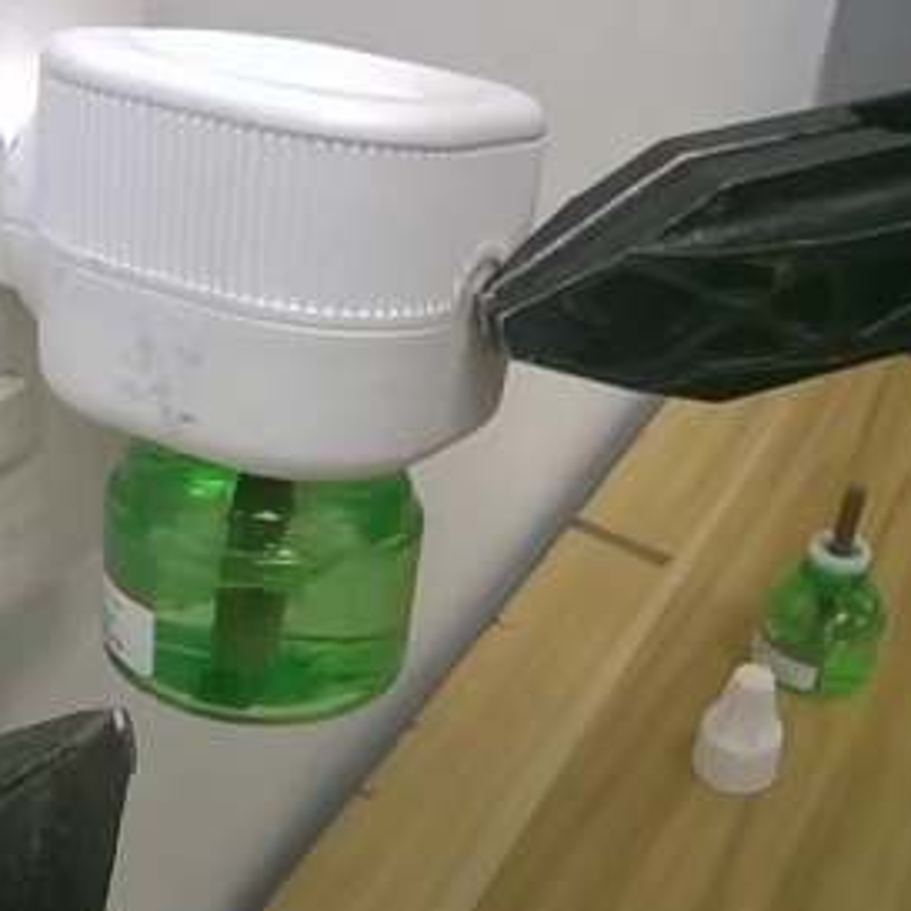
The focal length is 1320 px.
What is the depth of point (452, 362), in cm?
14.5
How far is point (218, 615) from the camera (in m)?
0.170
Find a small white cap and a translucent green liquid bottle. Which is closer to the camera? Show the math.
Small white cap: at (739, 732), depth ≈ 41.7 cm
Translucent green liquid bottle: at (258, 592), depth ≈ 16.8 cm
Comparison: 16.8 < 41.7
Closer to the camera: translucent green liquid bottle
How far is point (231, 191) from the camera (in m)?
0.134
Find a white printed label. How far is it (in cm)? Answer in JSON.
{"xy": [131, 625], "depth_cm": 17.7}
